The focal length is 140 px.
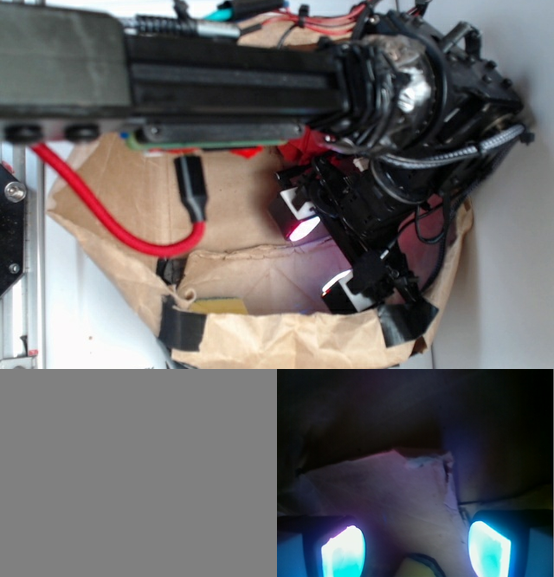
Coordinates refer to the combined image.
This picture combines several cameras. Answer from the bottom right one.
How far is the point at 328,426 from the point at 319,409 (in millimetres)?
10

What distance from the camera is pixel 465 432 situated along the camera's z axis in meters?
0.06

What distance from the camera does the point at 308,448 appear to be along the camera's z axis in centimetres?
8.5

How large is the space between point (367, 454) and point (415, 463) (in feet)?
0.09

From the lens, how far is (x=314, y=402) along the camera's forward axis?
0.238ft

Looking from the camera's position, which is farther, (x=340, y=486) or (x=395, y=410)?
(x=340, y=486)

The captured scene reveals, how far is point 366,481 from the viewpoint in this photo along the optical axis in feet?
0.28

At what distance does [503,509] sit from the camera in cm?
7.1

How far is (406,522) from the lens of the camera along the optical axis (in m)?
0.09

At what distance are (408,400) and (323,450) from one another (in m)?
0.06

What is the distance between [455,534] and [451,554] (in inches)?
0.77

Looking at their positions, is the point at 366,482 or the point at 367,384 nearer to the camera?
the point at 367,384

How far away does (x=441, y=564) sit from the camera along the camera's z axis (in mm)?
101

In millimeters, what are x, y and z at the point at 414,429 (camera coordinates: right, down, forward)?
(3, -21, 66)

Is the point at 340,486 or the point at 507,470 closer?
the point at 507,470

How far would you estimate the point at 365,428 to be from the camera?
0.07 m

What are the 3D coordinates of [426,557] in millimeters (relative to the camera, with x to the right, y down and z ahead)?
(13, 61, 103)

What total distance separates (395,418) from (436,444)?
0.074 ft

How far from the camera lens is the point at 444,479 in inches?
2.79

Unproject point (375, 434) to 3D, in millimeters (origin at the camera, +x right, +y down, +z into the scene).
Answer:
(-17, -20, 71)

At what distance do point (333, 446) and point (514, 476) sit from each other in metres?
0.09
